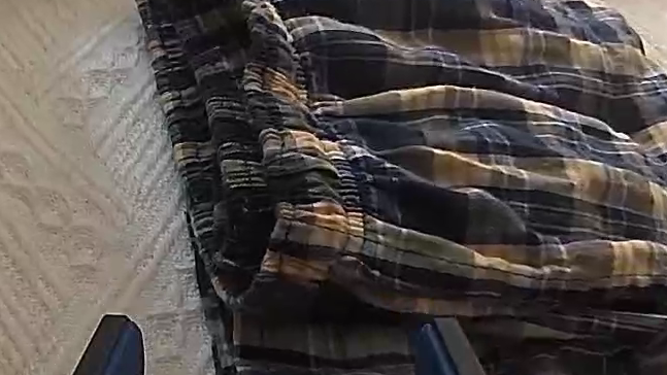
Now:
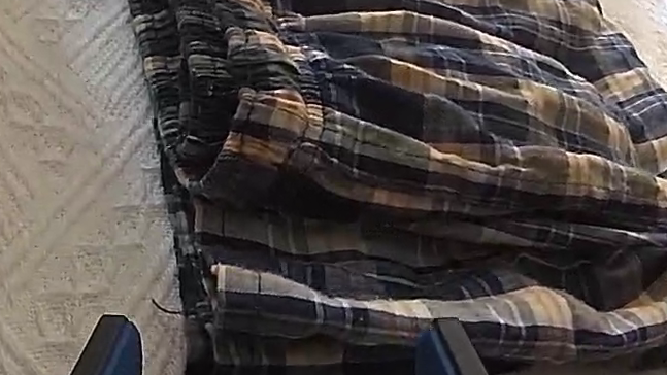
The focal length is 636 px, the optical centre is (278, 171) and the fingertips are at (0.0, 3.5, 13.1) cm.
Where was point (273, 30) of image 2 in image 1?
[309, 124]
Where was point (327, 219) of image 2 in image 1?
[367, 325]
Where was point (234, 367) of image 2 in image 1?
out of view
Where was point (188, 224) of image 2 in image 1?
[226, 332]
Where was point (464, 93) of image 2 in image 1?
[509, 182]
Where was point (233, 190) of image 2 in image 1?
[272, 308]
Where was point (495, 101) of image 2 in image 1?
[541, 189]
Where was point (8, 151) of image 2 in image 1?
[37, 257]
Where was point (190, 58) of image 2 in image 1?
[223, 162]
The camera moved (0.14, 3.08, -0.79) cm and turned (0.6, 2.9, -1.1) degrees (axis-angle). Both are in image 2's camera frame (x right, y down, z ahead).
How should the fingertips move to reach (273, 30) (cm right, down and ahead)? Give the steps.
Same point in image 1: (309, 124)
Lens distortion: small
Without the rotation = (309, 124) rotated by (-0.6, -2.9, 1.1) degrees = (278, 131)
Disparity in y = 131 - 30 = 101 px
Pixels from centre = 131 - 171 = -40 px
Depth = (focal length * move down - pixels from centre * move ahead) / disparity = (636 * 3.08 - (-40) * (-0.79)) / 101 = (1958.88 - 31.6) / 101 = 1927.28 / 101 = 19.1 cm
Right of the camera = (x - centre x) * depth / focal length = (273 - 278) * 19.1 / 636 = -0.2 cm
Down from the camera = (y - centre y) * depth / focal length = (30 - 171) * 19.1 / 636 = -4.2 cm
From the fingertips = (right, down, depth) - fingertips = (-0.2, -4.2, 19.1) - (0.0, 3.5, 13.1) = (-0.2, -7.7, 6.0) cm
Would the fingertips close on that exact spot? no
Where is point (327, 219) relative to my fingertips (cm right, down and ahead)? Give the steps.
Same point in image 1: (367, 325)
Lens distortion: small
Without the rotation = (367, 325) rotated by (-0.6, -2.9, 1.1) degrees = (332, 333)
Disparity in y = 333 - 219 = 114 px
Pixels from centre = 333 - 171 = 162 px
Depth = (focal length * move down - pixels from centre * move ahead) / disparity = (636 * 3.08 - 162 * (-0.79)) / 114 = (1958.88 - (-127.98)) / 114 = 2086.86 / 114 = 18.3 cm
Right of the camera = (x - centre x) * depth / focal length = (327 - 278) * 18.3 / 636 = 1.4 cm
Down from the camera = (y - centre y) * depth / focal length = (219 - 171) * 18.3 / 636 = 1.4 cm
From the fingertips = (right, down, depth) - fingertips = (1.4, 1.4, 18.3) - (0.0, 3.5, 13.1) = (1.4, -2.1, 5.2) cm
Would the fingertips close on that exact spot? no
